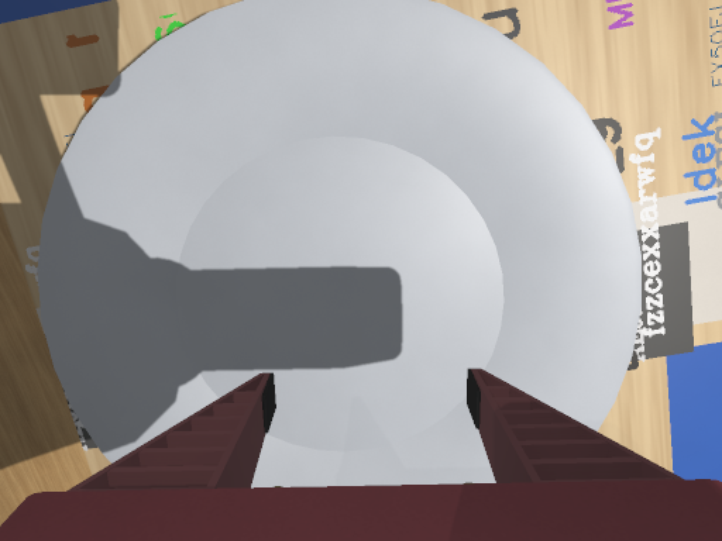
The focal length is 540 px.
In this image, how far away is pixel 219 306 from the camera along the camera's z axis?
239 millimetres

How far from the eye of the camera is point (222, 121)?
215mm

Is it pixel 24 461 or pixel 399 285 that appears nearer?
pixel 399 285

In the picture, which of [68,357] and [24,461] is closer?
[68,357]

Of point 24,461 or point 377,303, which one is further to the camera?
point 24,461

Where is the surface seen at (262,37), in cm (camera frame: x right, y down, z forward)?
(-3.7, -8.9, 20.3)

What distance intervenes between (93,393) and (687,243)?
0.270m

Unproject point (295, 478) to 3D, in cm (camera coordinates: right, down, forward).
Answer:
(-3.1, 9.9, 25.4)

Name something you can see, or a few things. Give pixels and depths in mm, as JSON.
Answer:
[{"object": "plate", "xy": [337, 240], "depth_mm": 232}]

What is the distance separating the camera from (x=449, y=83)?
0.683ft

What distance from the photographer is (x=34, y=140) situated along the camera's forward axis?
0.748 ft

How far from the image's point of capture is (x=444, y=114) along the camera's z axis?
0.213 m

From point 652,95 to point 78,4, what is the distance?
23.6 centimetres

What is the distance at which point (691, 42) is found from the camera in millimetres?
215

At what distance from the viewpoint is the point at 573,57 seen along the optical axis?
0.217 m

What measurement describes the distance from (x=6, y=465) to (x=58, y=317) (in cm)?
9.6

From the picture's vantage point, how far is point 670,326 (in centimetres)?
24.2

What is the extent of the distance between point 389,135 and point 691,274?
147mm
